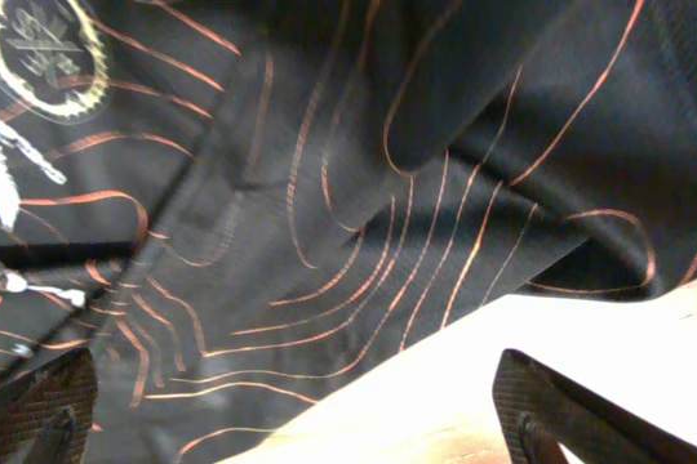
For the next grasp on the hem at (452, 328), shift left or shift right?

right

Along the gripper's forward direction, how far do the fingertips have left to the hem at (452, 328) (millimetres)? No need to be exact.

50

